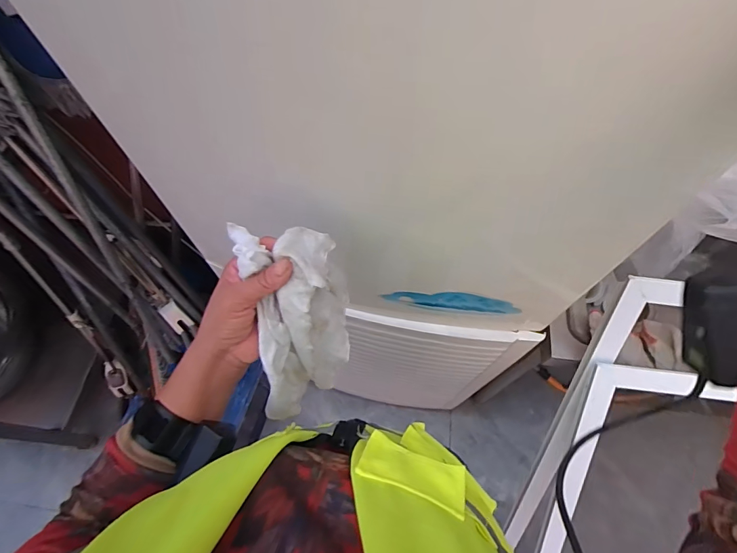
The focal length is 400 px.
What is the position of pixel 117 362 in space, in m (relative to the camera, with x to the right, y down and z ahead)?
(-0.773, 0.266, 1.238)

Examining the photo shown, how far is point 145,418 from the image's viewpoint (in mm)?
359

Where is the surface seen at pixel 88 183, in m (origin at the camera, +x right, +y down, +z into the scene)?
(-0.582, -0.192, 0.836)

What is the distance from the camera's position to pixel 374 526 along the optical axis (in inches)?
8.89

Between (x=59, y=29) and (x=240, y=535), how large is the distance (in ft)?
1.47

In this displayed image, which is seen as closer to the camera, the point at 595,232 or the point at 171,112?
the point at 171,112

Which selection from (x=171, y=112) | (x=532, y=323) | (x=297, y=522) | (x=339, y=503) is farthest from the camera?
(x=532, y=323)

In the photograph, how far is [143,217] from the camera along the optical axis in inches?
40.32

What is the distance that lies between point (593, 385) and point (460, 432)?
32.94 inches

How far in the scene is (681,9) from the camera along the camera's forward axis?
44.6 centimetres

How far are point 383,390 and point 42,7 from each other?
4.288 feet

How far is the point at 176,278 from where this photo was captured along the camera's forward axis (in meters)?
1.09

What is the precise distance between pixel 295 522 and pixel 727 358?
0.27 meters

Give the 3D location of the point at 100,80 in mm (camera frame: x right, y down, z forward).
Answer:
(-281, -205, 422)

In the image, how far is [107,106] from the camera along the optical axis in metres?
0.44

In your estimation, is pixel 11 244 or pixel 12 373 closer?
pixel 11 244

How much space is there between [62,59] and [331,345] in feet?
1.21

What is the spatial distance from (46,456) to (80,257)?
885 millimetres

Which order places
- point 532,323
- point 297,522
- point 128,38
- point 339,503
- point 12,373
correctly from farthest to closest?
point 12,373
point 532,323
point 128,38
point 339,503
point 297,522

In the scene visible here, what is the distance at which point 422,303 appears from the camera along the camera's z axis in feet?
1.89

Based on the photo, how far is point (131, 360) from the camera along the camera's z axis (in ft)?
4.13

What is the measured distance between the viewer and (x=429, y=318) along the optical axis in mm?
721

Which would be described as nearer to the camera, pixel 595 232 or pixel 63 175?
pixel 595 232
